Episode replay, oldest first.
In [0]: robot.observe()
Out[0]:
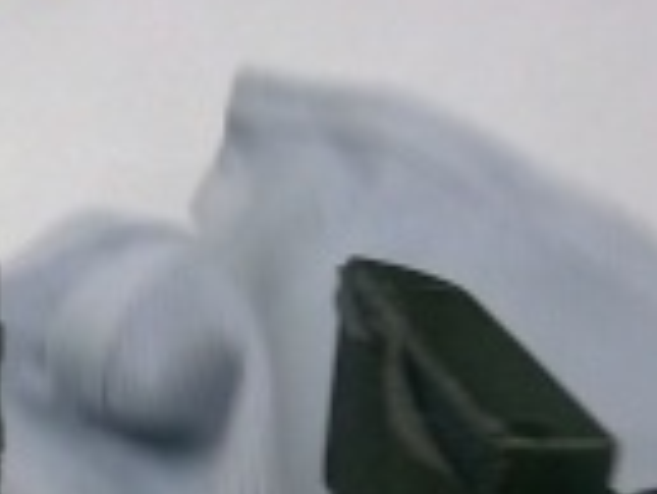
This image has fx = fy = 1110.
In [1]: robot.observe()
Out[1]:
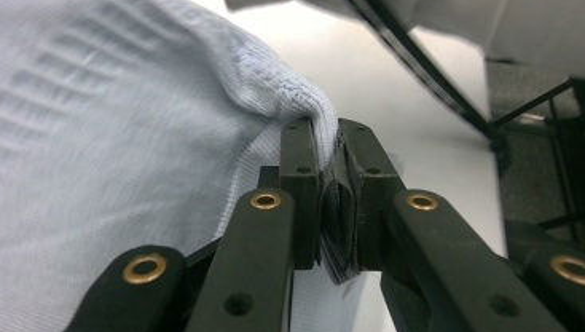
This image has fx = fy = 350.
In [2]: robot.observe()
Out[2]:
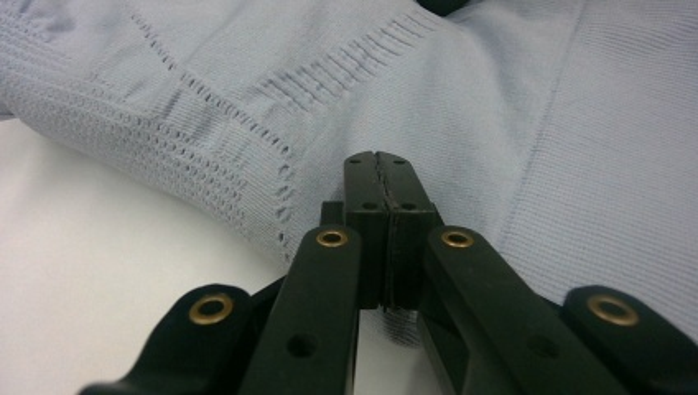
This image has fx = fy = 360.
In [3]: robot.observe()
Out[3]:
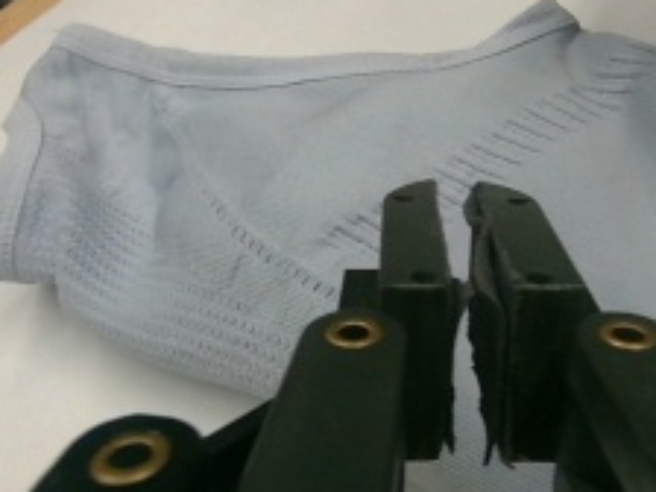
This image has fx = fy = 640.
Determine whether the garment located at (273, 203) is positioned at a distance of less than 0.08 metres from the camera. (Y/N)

N.

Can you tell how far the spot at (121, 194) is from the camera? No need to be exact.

About 0.22 metres.

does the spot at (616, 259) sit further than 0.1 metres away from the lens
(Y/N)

Y.

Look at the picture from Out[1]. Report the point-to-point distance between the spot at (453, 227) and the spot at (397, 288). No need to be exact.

About 0.02 metres.

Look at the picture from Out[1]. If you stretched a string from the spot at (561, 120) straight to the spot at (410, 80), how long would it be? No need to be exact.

About 1.40 metres.

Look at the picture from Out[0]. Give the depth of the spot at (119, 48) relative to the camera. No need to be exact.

About 0.46 metres.

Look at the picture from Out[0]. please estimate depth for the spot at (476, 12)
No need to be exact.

About 0.44 metres.

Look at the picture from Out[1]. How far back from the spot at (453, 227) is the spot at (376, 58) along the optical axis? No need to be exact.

About 0.23 metres.

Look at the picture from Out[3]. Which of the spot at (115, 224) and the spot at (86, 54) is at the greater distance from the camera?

The spot at (86, 54).

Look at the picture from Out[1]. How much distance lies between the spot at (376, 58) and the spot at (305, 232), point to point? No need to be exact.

About 0.25 metres.

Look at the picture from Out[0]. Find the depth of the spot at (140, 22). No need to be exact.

About 0.47 metres.

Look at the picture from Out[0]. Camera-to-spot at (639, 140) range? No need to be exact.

About 0.37 metres.

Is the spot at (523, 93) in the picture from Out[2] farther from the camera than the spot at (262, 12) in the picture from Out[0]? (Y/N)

N.

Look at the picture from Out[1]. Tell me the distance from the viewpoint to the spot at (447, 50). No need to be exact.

About 0.30 metres.

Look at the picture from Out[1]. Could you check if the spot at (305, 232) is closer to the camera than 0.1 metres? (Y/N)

Y.

